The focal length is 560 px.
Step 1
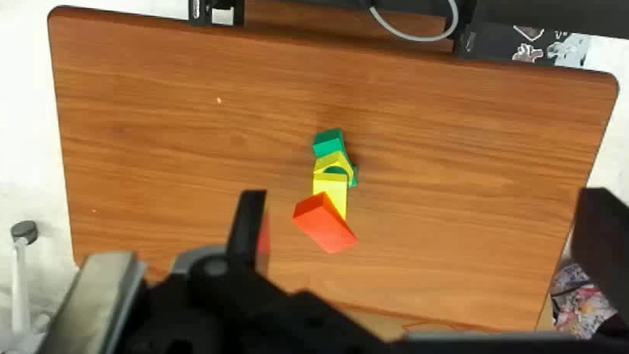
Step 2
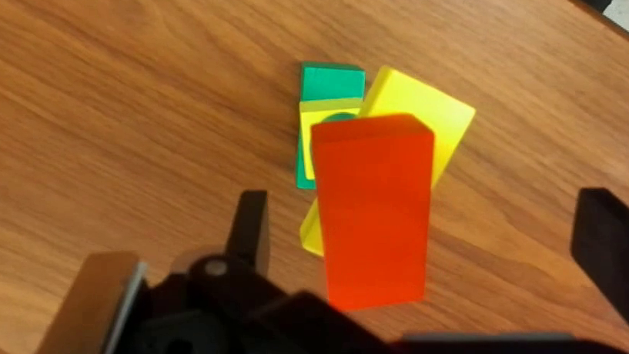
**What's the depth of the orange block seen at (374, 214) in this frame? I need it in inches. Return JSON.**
{"answer_in": 6}

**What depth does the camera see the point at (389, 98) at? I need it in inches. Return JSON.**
{"answer_in": 6}

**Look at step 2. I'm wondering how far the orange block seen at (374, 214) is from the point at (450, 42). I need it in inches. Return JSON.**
{"answer_in": 7}

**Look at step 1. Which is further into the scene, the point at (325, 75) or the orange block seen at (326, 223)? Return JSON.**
{"answer": "point at (325, 75)"}

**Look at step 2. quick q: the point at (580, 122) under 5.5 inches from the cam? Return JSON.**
{"answer": false}

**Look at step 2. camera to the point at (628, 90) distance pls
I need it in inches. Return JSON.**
{"answer_in": 12}

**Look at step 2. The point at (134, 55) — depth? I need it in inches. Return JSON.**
{"answer_in": 11}

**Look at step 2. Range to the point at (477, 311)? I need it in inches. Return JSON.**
{"answer_in": 13}

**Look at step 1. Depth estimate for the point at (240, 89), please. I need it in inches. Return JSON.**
{"answer_in": 24}

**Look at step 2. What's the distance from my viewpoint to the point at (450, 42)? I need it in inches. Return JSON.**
{"answer_in": 11}

